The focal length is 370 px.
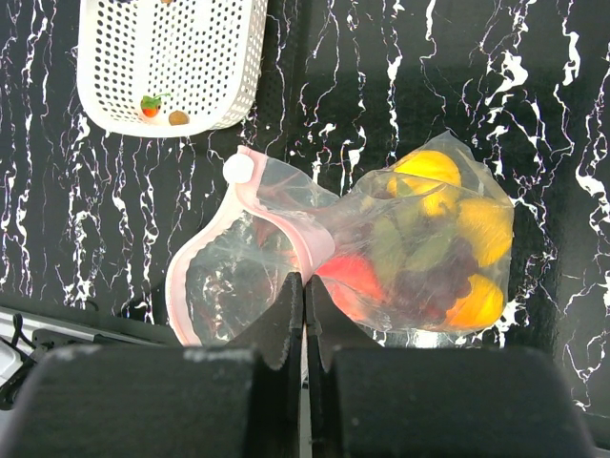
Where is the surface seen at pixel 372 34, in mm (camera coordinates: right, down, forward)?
(75, -233, 437)

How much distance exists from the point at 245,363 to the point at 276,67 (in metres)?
0.496

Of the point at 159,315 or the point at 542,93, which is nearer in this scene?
the point at 542,93

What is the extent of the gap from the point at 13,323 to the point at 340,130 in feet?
2.068

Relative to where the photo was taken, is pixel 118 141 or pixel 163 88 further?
pixel 118 141

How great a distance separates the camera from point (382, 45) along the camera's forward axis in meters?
0.433

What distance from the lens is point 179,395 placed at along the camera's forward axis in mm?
32

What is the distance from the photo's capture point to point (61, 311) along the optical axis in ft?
2.020

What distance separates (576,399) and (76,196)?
0.722 m

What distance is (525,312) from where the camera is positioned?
0.393 m

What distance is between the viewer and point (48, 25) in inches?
23.79

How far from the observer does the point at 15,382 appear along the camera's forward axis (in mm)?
470

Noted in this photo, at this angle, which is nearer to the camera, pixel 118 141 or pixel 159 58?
pixel 159 58

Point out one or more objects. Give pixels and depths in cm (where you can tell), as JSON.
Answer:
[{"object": "white slider knob", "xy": [236, 169]}, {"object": "brown ball", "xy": [178, 116], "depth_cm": 50.4}, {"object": "red apple", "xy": [355, 277]}]

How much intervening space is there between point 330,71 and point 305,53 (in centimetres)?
4.1

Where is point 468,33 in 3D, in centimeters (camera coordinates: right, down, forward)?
(17.4, -21.7, 40.3)

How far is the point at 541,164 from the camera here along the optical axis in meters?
0.384

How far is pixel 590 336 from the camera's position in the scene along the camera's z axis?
1.230 feet
